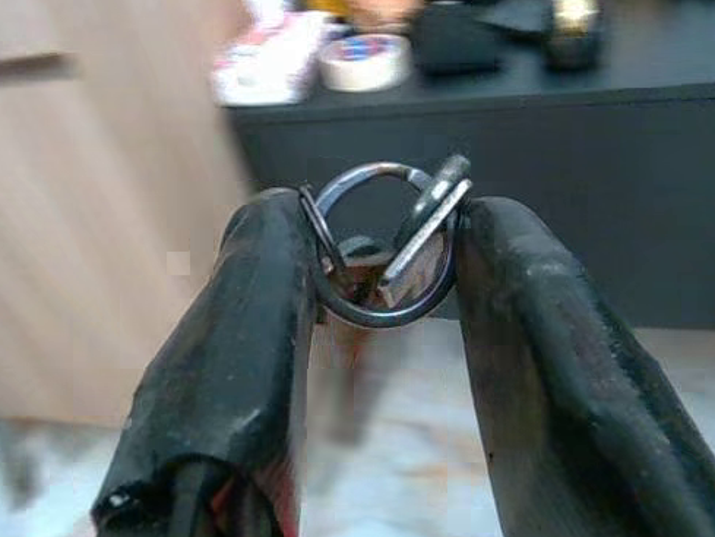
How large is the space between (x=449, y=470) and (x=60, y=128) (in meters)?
0.74

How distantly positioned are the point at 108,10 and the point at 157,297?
332 millimetres

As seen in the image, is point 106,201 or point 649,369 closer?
point 649,369

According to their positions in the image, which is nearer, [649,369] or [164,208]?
[649,369]

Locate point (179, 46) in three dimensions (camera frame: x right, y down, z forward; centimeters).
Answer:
(-20.0, -24.8, 64.4)

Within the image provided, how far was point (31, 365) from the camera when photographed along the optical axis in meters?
0.91

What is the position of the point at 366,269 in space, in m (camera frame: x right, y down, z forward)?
(0.001, 0.000, 0.094)

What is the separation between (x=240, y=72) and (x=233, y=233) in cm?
65.7

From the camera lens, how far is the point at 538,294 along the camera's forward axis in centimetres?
6.4

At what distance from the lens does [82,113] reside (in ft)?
1.77

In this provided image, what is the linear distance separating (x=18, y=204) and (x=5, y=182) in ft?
0.10

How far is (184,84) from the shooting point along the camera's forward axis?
658 mm

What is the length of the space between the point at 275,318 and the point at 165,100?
24.73 inches

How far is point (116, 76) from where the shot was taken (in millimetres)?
557

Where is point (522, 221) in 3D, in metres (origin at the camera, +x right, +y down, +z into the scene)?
(0.022, -0.006, 0.080)

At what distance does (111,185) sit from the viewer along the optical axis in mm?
599

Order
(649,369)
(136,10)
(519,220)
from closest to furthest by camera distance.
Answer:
(649,369), (519,220), (136,10)

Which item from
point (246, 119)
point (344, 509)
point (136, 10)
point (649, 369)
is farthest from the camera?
point (344, 509)

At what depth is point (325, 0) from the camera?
0.86 meters

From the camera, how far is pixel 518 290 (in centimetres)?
6.8

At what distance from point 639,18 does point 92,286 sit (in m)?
0.76

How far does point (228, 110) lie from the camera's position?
2.364 feet

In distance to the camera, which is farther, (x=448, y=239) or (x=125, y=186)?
(x=125, y=186)
